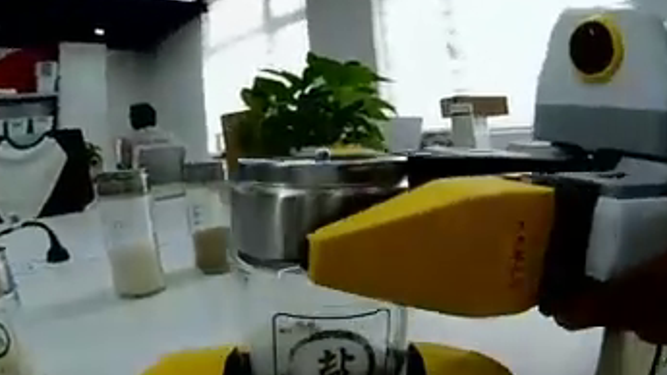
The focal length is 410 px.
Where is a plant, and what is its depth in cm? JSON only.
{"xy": [329, 105], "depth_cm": 92.4}
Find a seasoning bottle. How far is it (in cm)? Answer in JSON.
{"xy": [124, 205], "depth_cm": 33.6}
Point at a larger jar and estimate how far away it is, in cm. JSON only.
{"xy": [325, 350], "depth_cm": 8.3}
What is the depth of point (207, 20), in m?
4.236
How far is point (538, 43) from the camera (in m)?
2.022
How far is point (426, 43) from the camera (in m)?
2.514
